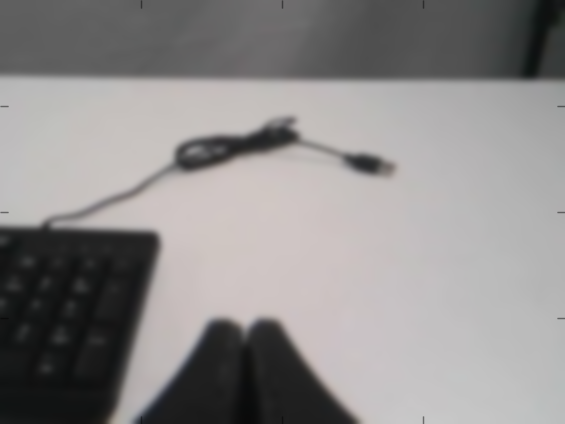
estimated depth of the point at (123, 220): 45.0 centimetres
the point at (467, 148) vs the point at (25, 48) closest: the point at (467, 148)
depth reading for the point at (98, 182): 49.1 centimetres
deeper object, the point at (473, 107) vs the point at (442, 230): the point at (473, 107)
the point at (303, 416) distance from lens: 8.1 centimetres
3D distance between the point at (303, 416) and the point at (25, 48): 117.5 centimetres
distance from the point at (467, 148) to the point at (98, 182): 30.3 centimetres
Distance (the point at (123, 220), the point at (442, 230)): 22.0 centimetres
